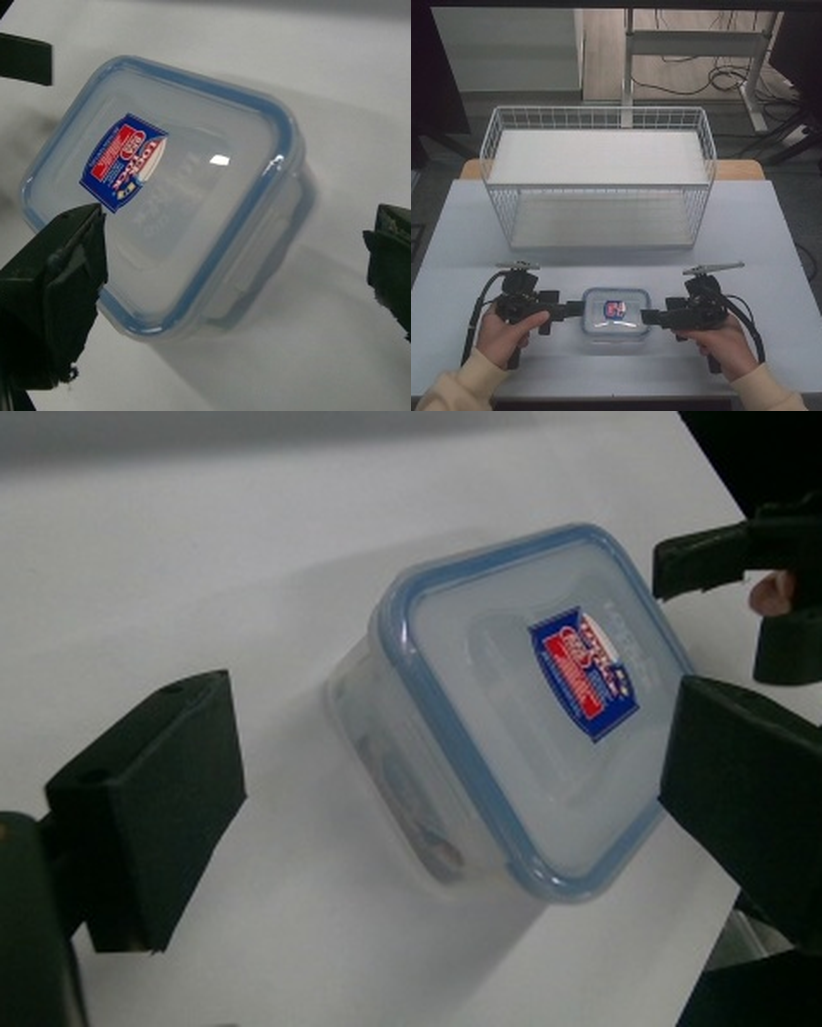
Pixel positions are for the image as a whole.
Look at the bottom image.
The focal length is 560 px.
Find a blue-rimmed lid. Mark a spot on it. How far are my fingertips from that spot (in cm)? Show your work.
Where the fingertips would meet: pixel (466, 729), depth: about 11.2 cm
Blue-rimmed lid: pixel (538, 689), depth: about 14.5 cm
Forward = object depth - fingertip depth = 14.5 - 11.2 = 3.3 cm
Right of the fingertips: about 2.2 cm
Down from the fingertips: about -1.0 cm
Distance = sqrt(forward^2 + right^2 + down^2) = sqrt(3.3^2 + 2.2^2 + (-1.0)^2) = 4.1 cm
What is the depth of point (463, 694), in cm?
13.1
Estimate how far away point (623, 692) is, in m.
0.166
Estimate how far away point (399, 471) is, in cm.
23.0
